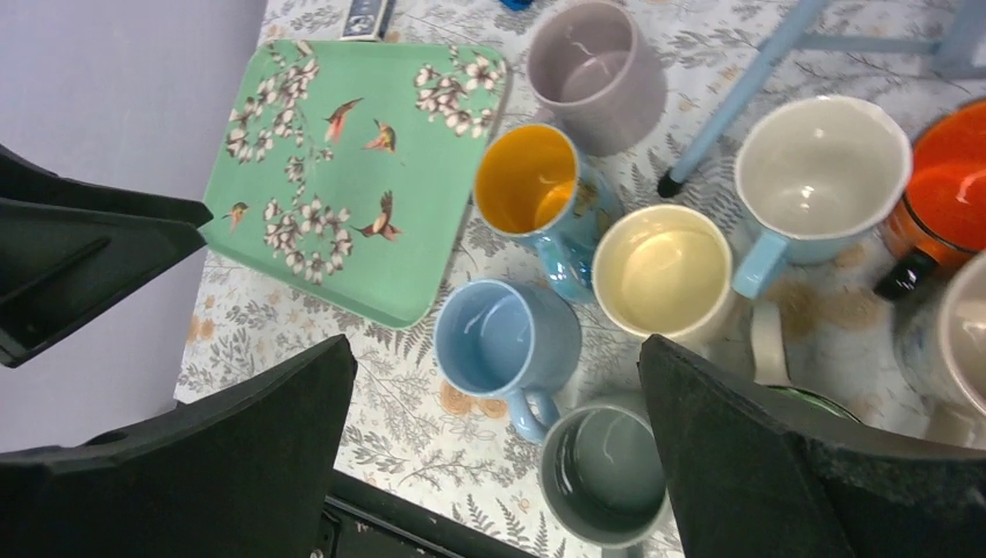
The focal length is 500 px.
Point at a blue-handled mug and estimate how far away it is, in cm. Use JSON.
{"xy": [508, 331], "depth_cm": 46.7}
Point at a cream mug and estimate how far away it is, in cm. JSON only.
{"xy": [662, 262], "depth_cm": 40.7}
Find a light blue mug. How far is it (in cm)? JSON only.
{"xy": [823, 157], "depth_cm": 28.4}
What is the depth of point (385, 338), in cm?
53.9
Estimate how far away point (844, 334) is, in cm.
34.6
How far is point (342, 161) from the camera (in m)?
0.610
